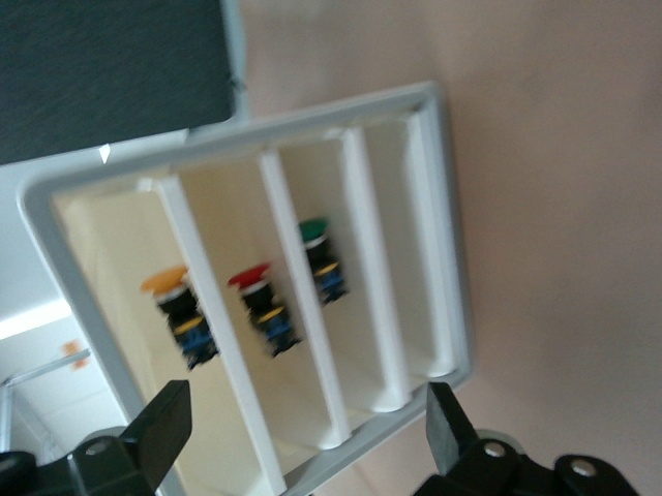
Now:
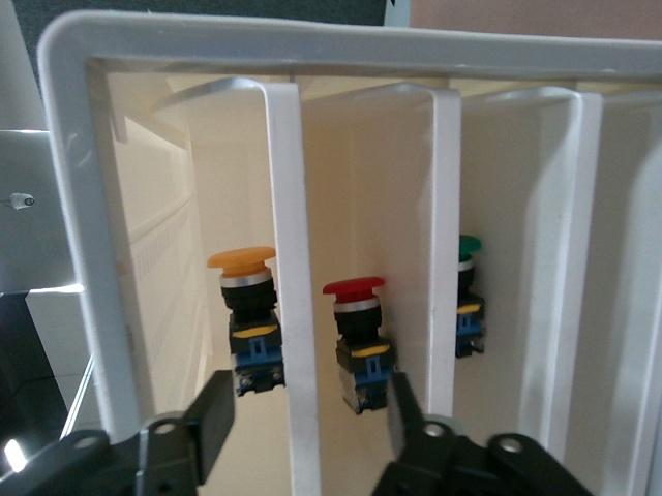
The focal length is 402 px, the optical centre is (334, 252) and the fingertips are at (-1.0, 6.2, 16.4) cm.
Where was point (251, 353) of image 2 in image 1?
[190, 340]
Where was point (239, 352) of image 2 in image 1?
[182, 340]
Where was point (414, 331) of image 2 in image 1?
[292, 294]
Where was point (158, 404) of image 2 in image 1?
[142, 388]
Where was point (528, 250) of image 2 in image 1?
[352, 222]
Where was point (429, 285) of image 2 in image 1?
[291, 264]
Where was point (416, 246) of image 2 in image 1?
[278, 241]
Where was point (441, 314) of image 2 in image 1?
[302, 280]
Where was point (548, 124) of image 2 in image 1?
[337, 149]
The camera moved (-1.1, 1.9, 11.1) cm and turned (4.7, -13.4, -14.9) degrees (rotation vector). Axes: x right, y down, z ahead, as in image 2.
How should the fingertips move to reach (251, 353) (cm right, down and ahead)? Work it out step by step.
Match in image 1: (190, 340)
Lens distortion: small, but the point shifts too little to triangulate reliably
Depth ≈ 21.3 cm
Right of the camera = (x − centre x) × depth / focal length = (251 − 334) × 21.3 / 402 = -4.4 cm
Down from the camera = (y − centre y) × depth / focal length = (353 − 252) × 21.3 / 402 = 5.4 cm
From the fingertips = (right, down, depth) − fingertips = (-4.4, 5.4, 21.3) − (-1.0, 6.2, 16.4) = (-3.4, -0.8, 4.9) cm
Would the fingertips close on that exact spot? no
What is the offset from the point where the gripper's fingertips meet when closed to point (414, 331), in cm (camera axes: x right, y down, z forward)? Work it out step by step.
Match in image 1: (292, 294)
Lens distortion: small
Corrected for the turn = (292, 294) rotated by (-4.7, 13.4, 14.9) degrees = (372, 327)
Parallax in x = 372 − 414 = -42 px
Pixels from centre = 372 − 334 = 38 px
Depth = (focal length × move right − pixels from centre × move ahead) / parallax = (402 × (-1.1) − 38 × 11.1) / (-42) = (-442.2 − 421.8) / (-42) = -864 / (-42) = 20.6 cm
Right of the camera = (x − centre x) × depth / focal length = (414 − 334) × 20.6 / 402 = 4.1 cm
Down from the camera = (y − centre y) × depth / focal length = (331 − 252) × 20.6 / 402 = 4.0 cm
From the fingertips = (right, down, depth) − fingertips = (4.1, 4.0, 20.6) − (-1.0, 6.2, 16.4) = (5.1, -2.2, 4.2) cm
Would the fingertips close on that exact spot? no
